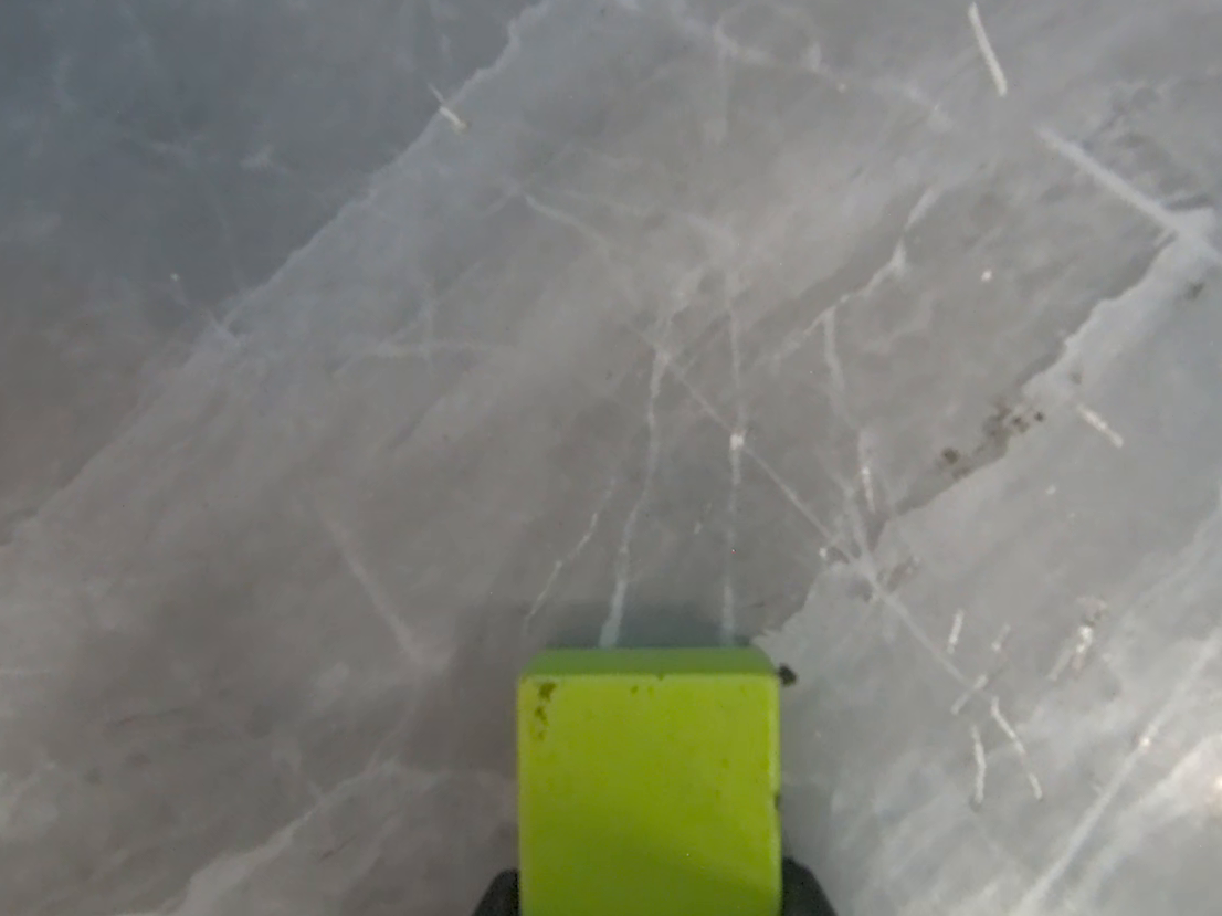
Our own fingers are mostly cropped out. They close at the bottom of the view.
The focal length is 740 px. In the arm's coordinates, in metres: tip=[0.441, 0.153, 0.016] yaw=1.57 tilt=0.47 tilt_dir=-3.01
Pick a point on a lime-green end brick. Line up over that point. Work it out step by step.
Lime-green end brick: pixel (652, 871)
Spot straight below the gripper: (660, 912)
Gap right in the image: about 0.000 m
Gap up in the image: about 0.011 m
Image right, in the arm's axes = (cos(yaw), sin(yaw)) = (cos(1.57), sin(1.57)) = (0.001, 1.000)
Image up, in the arm's axes = (-sin(yaw), cos(yaw)) = (-1.000, 0.001)
Move = gap right * image right + gap up * image up = 0.000 * (0.001, 1.000) + 0.011 * (-1.000, 0.001) = (-0.011, 0.000) m
New position = tip + move = (0.441, 0.153) + (-0.011, 0.000) = (0.430, 0.153) m
Length of the move = sqrt((-0.011)^2 + 0.000^2) = 0.011 m
Lined up before the move (within 0.02 m)? 0.011 < 0.02, so yes
